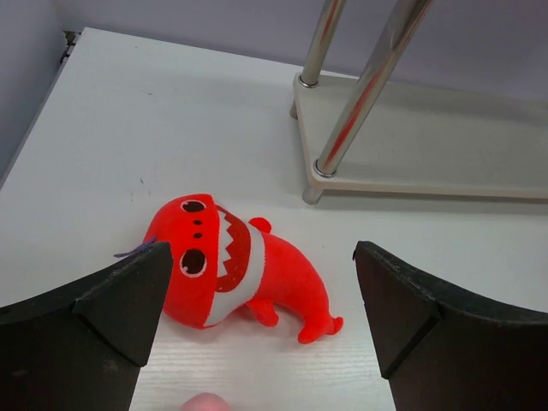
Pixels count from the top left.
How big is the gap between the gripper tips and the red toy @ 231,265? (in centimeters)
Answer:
Close to 15.8 centimeters.
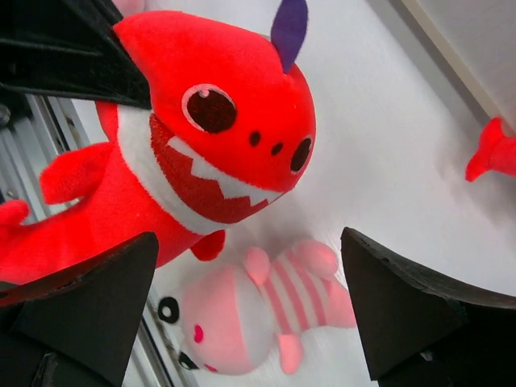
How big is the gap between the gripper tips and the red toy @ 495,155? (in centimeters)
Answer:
Close to 27.9 centimeters.
